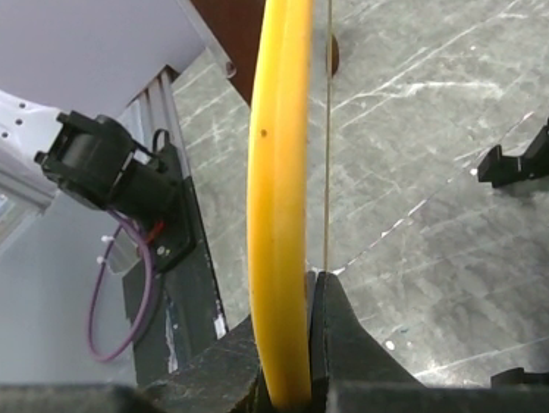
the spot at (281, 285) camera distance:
70 millimeters
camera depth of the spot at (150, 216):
667 millimeters
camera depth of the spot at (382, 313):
418 millimeters
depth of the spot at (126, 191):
643 millimeters
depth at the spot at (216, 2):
550 millimeters
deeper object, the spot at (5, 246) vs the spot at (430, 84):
the spot at (5, 246)
